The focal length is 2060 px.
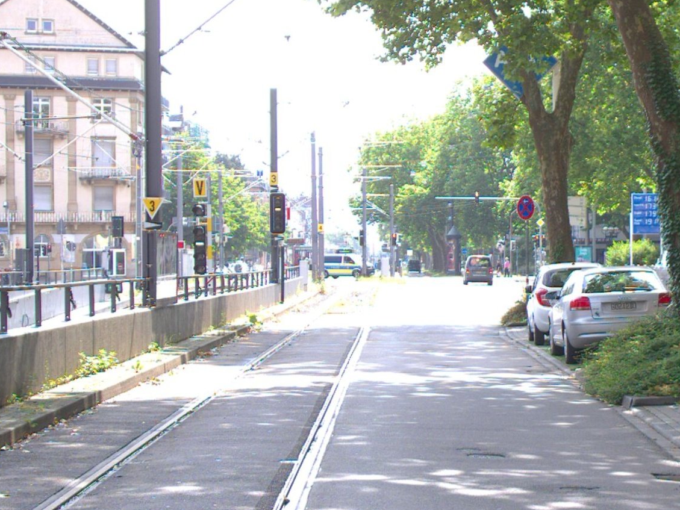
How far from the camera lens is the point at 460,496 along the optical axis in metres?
13.6

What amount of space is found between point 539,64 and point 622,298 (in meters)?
15.6

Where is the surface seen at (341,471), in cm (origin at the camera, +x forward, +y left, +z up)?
(1485, -1, -155)

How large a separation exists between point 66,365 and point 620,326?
1074cm

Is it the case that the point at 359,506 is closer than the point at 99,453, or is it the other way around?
the point at 359,506

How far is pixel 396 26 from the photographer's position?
51271 millimetres

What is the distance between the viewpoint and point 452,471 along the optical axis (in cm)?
1515

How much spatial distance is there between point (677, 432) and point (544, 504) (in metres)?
6.06

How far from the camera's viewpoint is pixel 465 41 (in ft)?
188

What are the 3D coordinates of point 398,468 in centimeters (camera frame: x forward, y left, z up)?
(1539, -44, -158)

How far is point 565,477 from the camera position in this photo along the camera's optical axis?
15.0 metres

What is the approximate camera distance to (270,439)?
1762cm

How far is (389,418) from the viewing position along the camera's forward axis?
66.0ft

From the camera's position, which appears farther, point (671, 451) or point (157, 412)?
point (157, 412)

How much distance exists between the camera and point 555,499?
13.4 m

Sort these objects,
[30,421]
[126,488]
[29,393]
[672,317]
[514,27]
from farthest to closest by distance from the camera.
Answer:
[514,27] → [672,317] → [29,393] → [30,421] → [126,488]

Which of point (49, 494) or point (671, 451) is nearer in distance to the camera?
point (49, 494)

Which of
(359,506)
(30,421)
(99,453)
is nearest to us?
(359,506)

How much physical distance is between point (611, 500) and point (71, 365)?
10.1 m

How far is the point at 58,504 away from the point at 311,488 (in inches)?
77.0

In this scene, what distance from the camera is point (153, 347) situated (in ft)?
96.8

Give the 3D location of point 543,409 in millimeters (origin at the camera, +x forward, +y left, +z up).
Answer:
(21547, -2134, -1606)

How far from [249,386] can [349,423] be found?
20.6 feet
